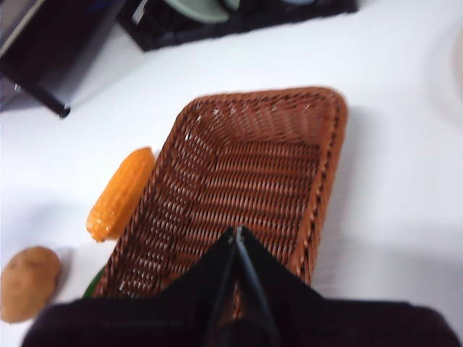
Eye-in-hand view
Along where the gripper points, the separation between its tips and the brown woven wicker basket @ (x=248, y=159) is 24.5 centimeters.
With respect to the gripper tips, the lateral displacement of the brown woven wicker basket is 1.2 centimeters to the right.
The corn lies roughly 27.6 centimeters from the fingertips.
